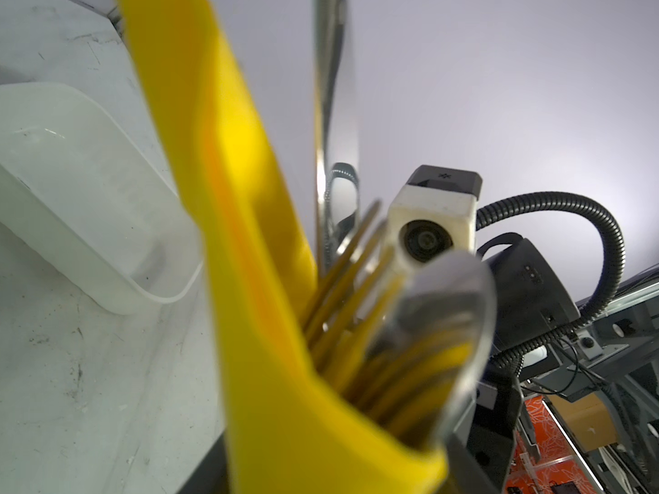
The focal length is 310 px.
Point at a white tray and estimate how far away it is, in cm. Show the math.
Location: (55, 159)
Edges: (31, 248), (127, 136)
Size in the image = sqrt((127 - 31)^2 + (248 - 136)^2) = 148 px
Actual size ≈ 16.6 cm
Distance from the camera = focal length * actual size / size in the image = 310 * 16.6 / 148 = 34.8 cm
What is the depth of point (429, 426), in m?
0.072
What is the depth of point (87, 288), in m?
0.324
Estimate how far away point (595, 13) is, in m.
0.571
